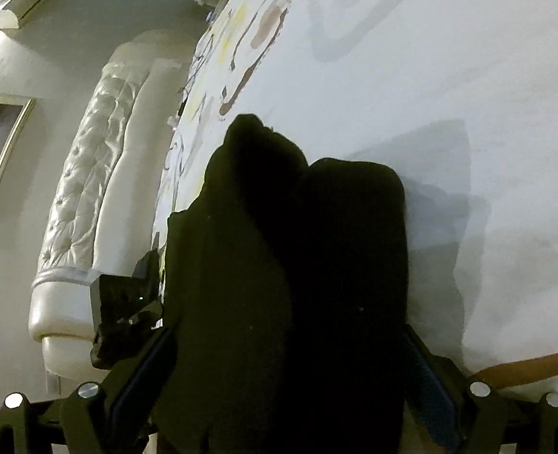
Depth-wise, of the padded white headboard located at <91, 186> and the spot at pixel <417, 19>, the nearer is the spot at pixel <417, 19>.
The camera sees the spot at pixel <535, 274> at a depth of 6.4 cm.
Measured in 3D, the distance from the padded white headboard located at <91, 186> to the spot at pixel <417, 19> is 145.6 cm.
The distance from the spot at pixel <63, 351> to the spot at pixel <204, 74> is 122.5 cm.
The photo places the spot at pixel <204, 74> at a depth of 98.5 cm.
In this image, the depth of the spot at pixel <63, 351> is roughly 89.5 cm.
